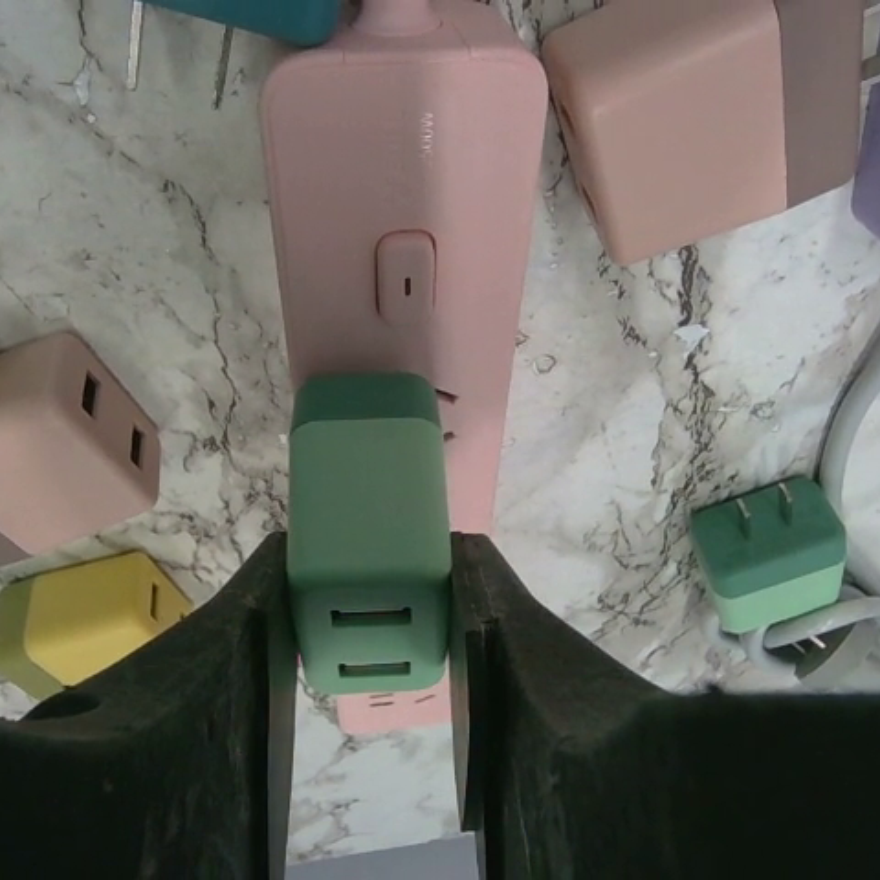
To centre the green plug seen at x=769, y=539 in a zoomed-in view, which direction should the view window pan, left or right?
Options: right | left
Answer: right
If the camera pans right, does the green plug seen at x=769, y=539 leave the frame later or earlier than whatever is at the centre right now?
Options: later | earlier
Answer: later
